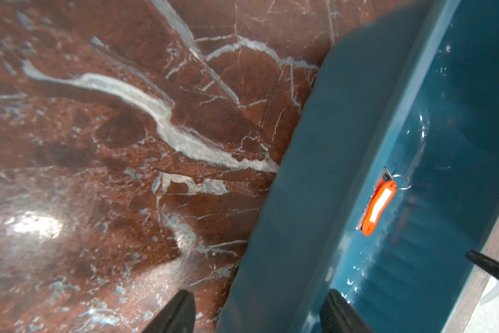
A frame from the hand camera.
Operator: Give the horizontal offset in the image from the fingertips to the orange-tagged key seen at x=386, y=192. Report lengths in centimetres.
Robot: Right 11.0 centimetres
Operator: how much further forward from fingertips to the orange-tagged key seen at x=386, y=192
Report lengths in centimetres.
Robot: 9.3 centimetres
